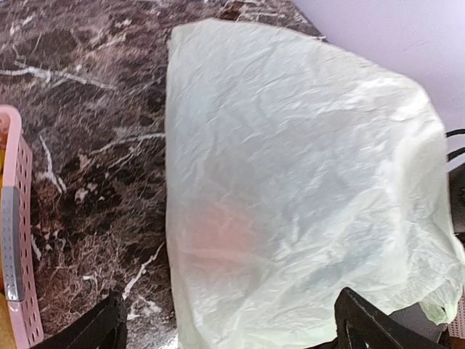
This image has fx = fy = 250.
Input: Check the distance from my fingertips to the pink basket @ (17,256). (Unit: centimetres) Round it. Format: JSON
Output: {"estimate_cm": 15}
